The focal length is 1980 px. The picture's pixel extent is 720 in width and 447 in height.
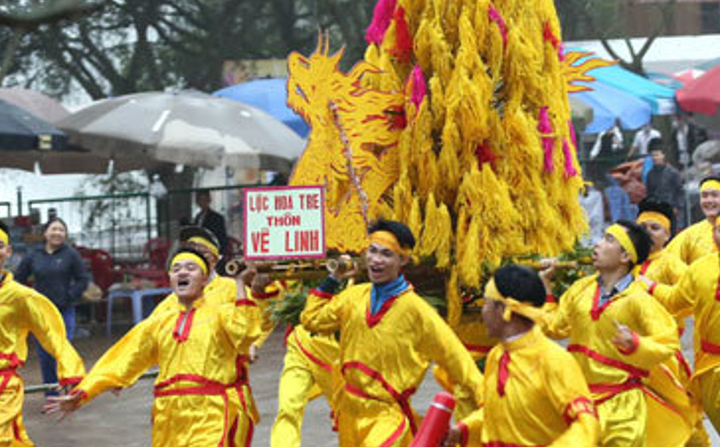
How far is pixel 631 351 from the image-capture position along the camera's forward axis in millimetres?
8945

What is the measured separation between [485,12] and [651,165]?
14467 mm

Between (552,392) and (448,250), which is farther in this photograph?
(448,250)

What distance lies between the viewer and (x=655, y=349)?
9.00 meters

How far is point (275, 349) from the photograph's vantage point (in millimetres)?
19771

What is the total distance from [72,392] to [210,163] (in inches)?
409

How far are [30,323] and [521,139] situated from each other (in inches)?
114

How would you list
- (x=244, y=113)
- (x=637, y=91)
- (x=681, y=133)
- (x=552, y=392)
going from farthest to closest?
(x=681, y=133), (x=637, y=91), (x=244, y=113), (x=552, y=392)

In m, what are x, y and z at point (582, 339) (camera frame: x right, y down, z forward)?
(1.09, 0.57, 9.63)

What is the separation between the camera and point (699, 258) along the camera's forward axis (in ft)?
36.7

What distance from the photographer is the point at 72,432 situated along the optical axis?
1516cm

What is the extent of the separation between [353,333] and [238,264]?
878 mm

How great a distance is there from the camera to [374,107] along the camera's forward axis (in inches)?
426

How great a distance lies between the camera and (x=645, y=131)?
34.1m

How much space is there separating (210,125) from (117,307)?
305 centimetres

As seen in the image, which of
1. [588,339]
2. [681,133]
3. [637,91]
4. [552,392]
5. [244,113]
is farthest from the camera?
[681,133]

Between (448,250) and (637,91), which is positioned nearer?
(448,250)

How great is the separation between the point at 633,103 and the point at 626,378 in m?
16.0

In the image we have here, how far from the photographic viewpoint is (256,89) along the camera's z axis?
77.8 ft

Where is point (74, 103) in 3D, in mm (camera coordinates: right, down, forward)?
(-4576, -1915, 31867)

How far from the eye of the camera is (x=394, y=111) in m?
10.9

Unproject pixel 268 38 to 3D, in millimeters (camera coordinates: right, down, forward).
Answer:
(-1428, -2875, 30884)
